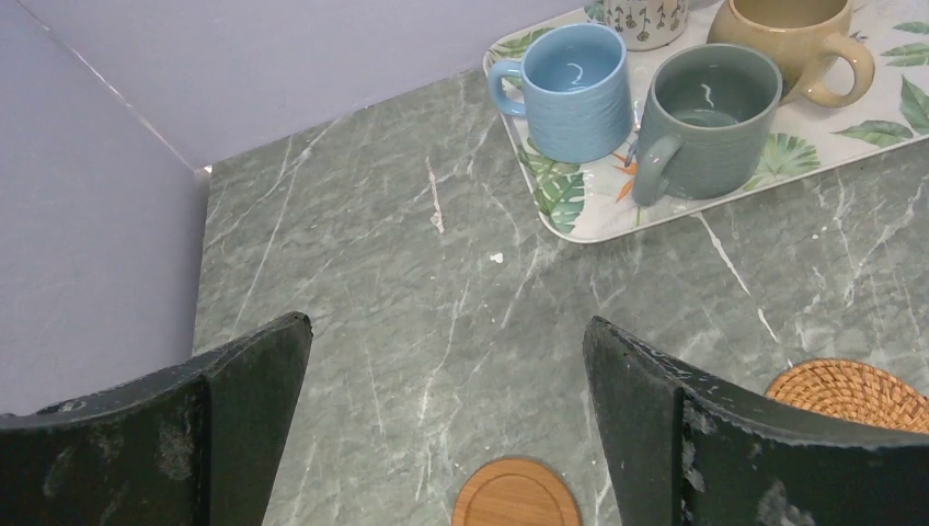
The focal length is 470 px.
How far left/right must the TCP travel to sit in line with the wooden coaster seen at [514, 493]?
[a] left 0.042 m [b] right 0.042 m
[b]

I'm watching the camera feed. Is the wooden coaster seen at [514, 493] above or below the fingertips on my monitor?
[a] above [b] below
[b]

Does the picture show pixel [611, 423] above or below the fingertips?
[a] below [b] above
[a]

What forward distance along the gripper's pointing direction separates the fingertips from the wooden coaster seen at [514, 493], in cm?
0.6 cm.

